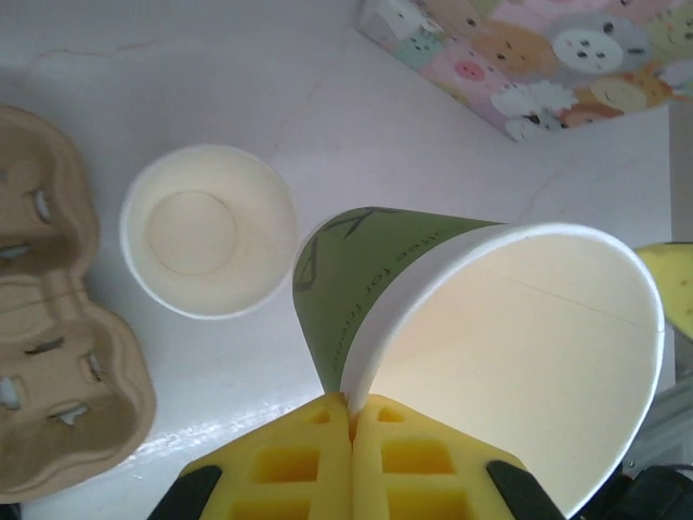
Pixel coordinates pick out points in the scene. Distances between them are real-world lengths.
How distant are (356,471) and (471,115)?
0.417 meters

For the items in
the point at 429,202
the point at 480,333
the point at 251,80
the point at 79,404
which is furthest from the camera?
the point at 429,202

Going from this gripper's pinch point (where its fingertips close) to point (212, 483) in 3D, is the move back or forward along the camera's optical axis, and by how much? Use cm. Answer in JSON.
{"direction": "back", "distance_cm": 3.4}

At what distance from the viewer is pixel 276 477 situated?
0.071 meters

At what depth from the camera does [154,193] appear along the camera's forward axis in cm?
25.9

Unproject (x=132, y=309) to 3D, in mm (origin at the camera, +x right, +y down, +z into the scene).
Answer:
(-150, 35, 295)

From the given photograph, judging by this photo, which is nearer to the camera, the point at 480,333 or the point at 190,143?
the point at 480,333

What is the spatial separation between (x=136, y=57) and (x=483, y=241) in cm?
29.8

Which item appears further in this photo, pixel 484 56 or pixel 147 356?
pixel 484 56

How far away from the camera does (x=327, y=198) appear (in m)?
0.357

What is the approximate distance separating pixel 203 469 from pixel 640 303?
0.348ft

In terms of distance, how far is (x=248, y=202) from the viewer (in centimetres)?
27.4

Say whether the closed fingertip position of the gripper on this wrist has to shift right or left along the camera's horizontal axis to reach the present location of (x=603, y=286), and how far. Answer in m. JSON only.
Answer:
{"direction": "right", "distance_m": 0.065}

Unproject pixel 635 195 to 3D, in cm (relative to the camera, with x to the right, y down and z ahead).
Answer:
(37.3, -8.3, 54.6)

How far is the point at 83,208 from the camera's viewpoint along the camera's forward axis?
9.41 inches

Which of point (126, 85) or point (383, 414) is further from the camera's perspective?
point (126, 85)

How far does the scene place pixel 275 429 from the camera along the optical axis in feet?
0.246

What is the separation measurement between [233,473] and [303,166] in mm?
305

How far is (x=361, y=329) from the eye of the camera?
0.092 metres

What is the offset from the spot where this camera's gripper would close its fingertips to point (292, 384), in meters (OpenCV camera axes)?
(-0.046, 0.068, 0.257)

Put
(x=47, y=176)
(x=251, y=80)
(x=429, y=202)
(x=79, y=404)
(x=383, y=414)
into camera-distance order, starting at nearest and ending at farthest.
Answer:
(x=383, y=414) < (x=47, y=176) < (x=79, y=404) < (x=251, y=80) < (x=429, y=202)

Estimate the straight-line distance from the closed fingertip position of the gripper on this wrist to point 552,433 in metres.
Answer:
0.073

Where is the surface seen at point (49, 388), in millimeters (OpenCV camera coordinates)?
(-190, 82, 269)

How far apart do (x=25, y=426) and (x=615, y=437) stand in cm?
31.8

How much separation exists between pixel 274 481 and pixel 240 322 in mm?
270

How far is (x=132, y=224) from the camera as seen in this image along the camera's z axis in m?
0.203

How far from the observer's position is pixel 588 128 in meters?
0.499
